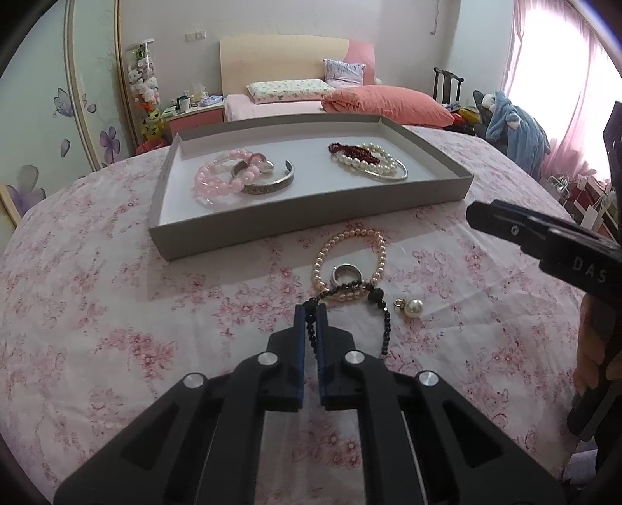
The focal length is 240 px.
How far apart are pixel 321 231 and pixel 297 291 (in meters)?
0.060

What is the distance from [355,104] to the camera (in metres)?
1.066

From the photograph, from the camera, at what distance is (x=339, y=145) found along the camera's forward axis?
0.962ft

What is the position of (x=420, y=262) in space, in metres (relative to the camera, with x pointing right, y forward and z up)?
(0.088, 0.178, -0.008)

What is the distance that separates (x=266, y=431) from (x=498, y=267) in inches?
9.25

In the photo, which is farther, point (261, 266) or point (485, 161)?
point (485, 161)

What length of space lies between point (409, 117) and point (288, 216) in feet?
4.303

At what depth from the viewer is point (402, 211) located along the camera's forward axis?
0.726 ft

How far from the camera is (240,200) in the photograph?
21.5 cm

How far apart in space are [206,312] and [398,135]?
36.0 cm

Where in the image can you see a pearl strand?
(381,260)

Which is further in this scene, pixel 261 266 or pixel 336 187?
pixel 336 187

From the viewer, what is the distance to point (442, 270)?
0.174 m

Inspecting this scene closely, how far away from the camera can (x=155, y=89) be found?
4.224ft

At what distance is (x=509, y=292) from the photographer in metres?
0.160

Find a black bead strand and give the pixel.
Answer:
(311,334)

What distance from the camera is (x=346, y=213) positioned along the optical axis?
196 mm

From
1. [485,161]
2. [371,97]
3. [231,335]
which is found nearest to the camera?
[231,335]

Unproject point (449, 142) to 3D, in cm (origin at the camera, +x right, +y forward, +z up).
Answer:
(29.5, 40.4, 23.5)
